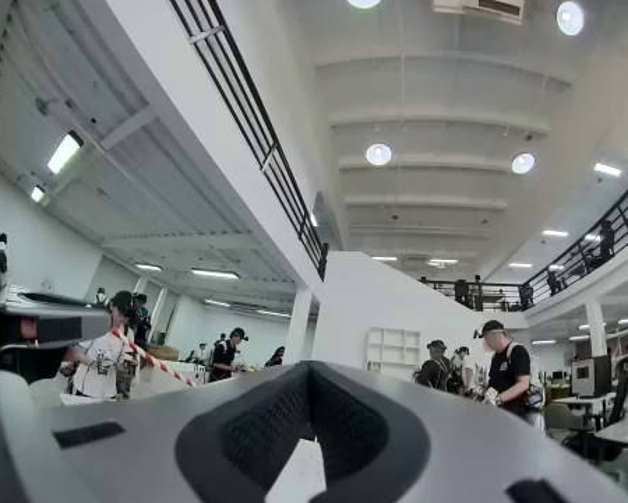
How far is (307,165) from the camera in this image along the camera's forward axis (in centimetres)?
454.4

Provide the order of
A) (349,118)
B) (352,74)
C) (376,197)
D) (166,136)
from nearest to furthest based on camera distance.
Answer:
1. (166,136)
2. (352,74)
3. (349,118)
4. (376,197)

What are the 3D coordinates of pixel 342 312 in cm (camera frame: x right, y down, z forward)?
(64.2, 135.2, 457.0)

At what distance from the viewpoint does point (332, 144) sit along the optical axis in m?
5.728

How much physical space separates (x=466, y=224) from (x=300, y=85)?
7.414 m

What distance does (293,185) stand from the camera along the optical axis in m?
3.607

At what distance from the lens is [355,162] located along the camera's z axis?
6103mm

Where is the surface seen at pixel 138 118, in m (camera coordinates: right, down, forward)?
(-1.337, -1.045, 1.189)

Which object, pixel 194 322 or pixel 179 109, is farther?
pixel 194 322

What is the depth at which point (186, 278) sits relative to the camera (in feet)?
19.825

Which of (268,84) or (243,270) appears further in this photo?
(243,270)

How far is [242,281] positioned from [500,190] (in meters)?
8.610

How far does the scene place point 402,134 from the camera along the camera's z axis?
5.101 meters

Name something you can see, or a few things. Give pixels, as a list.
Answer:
- striped straw (159,363)

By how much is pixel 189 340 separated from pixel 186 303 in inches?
61.34

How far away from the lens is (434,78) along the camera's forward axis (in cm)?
359.6

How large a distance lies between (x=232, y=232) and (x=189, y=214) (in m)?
0.718

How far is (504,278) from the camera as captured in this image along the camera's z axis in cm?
807.3
